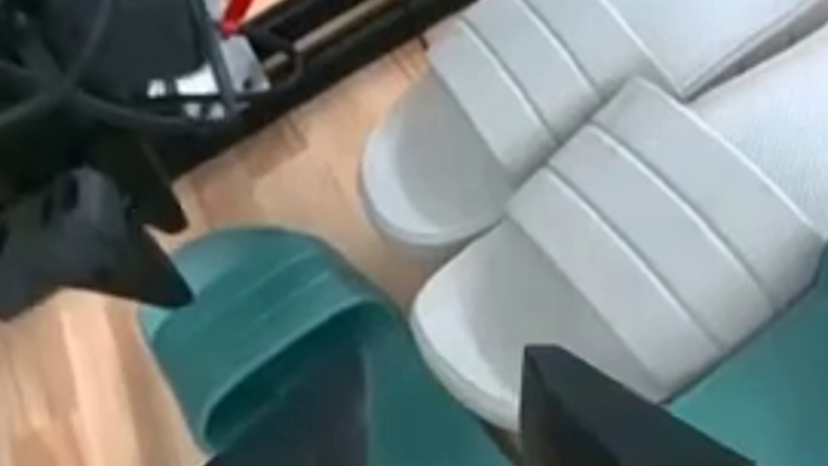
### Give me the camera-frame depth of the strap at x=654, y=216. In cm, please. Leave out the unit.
34.4

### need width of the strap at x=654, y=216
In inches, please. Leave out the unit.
3.8

